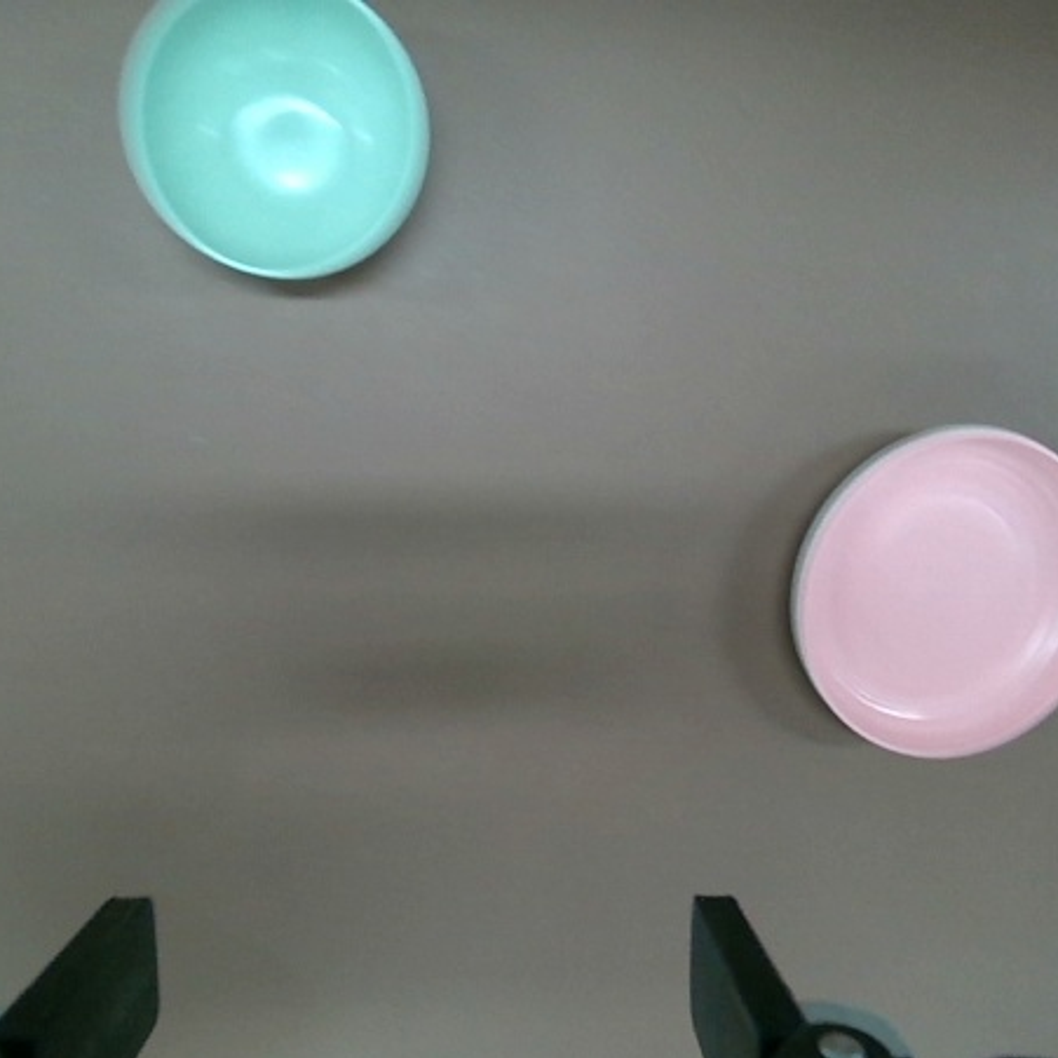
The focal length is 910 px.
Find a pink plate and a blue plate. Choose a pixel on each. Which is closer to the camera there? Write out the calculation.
Pink plate: pixel (953, 575), depth ≈ 55.4 cm
Blue plate: pixel (275, 118), depth ≈ 45.7 cm
Depths: 45.7 < 55.4
Closer: blue plate
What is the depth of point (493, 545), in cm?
53.2
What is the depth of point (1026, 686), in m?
0.569
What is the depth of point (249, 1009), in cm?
58.9
